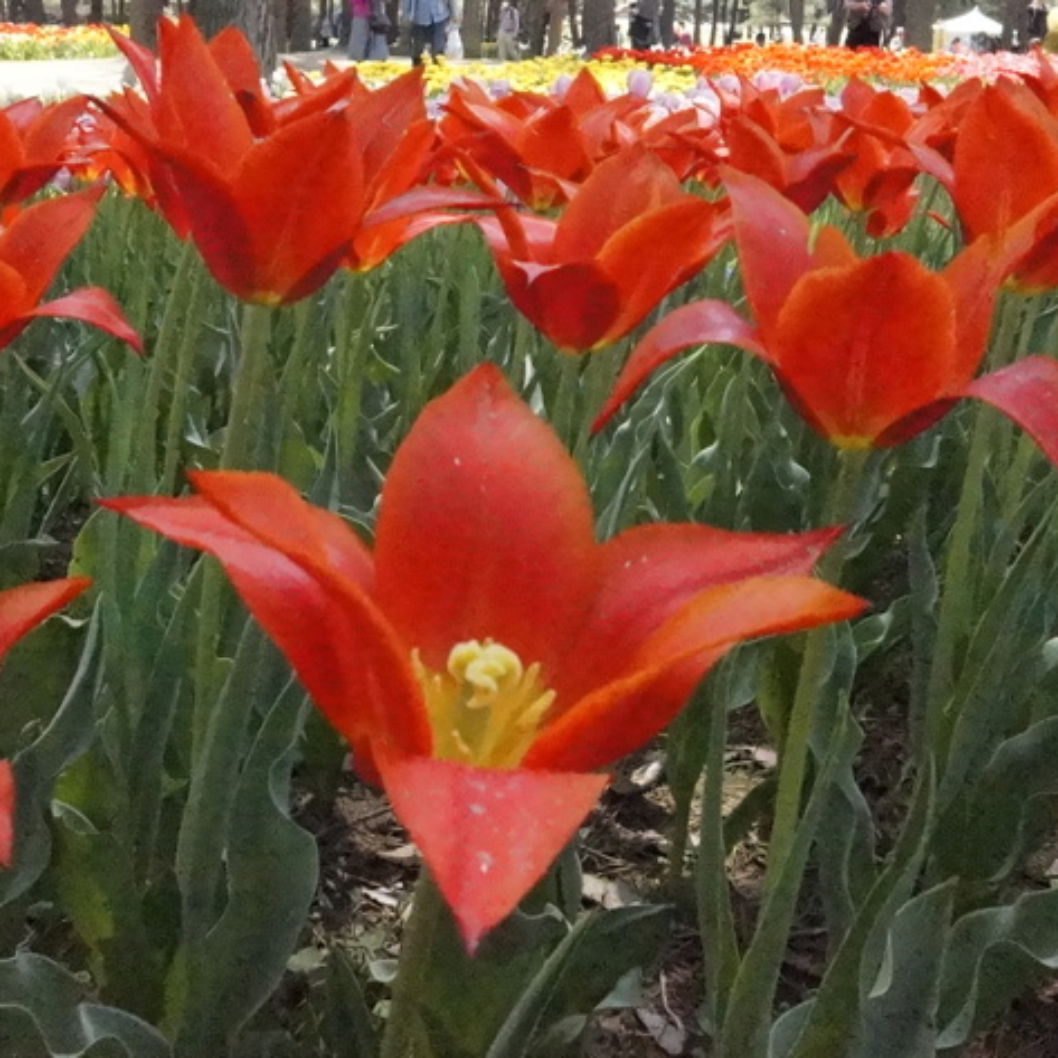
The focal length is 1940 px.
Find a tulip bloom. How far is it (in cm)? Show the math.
Position in the image: (493, 627)
Edges: (108, 504), (851, 613)
Size in the image = sqrt((851 - 108)^2 + (613 - 504)^2) = 751 px
Physical size: about 11.7 cm
Distance = focal length * physical size / size in the image = 1940 * 11.7 / 751 = 30.2 cm
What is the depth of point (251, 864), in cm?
33.1
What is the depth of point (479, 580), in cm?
30.6
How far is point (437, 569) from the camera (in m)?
0.306
